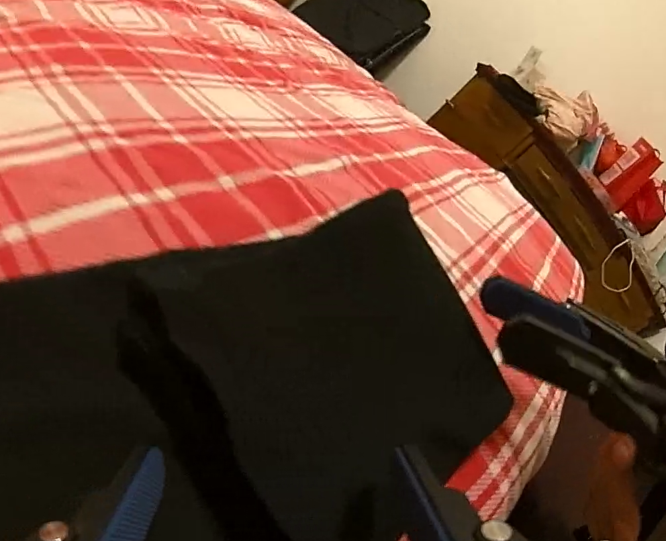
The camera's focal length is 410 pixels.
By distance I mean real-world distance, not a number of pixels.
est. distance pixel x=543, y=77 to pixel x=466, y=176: 159.8cm.
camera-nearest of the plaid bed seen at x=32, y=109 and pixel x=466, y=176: The plaid bed seen at x=32, y=109.
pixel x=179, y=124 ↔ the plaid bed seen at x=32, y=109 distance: 8.9cm.
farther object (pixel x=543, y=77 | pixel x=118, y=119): Pixel x=543, y=77.
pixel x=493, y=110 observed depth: 139.7cm.
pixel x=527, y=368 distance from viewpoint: 13.0cm.
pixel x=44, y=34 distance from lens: 21.0cm.
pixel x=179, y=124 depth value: 22.5cm.
